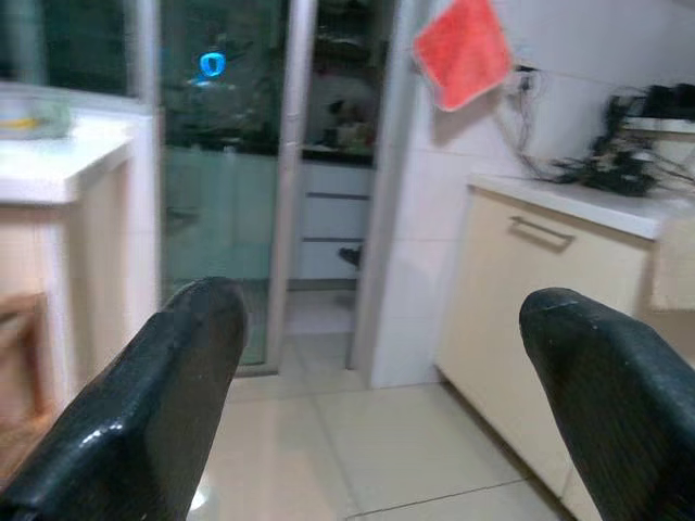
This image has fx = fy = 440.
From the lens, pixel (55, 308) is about 58 cm away.
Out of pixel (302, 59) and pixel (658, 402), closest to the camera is pixel (658, 402).
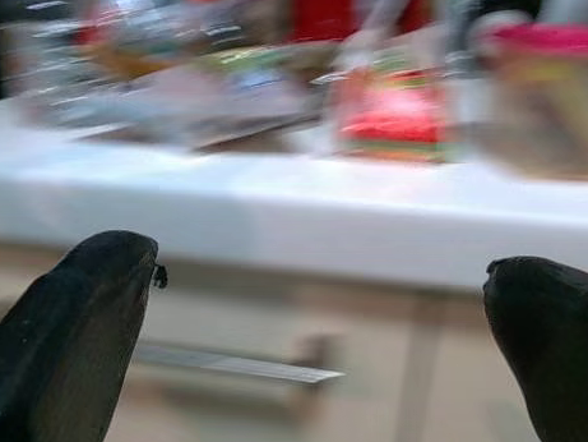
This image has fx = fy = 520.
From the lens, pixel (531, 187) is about 25 cm away.
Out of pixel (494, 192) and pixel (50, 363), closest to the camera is pixel (50, 363).
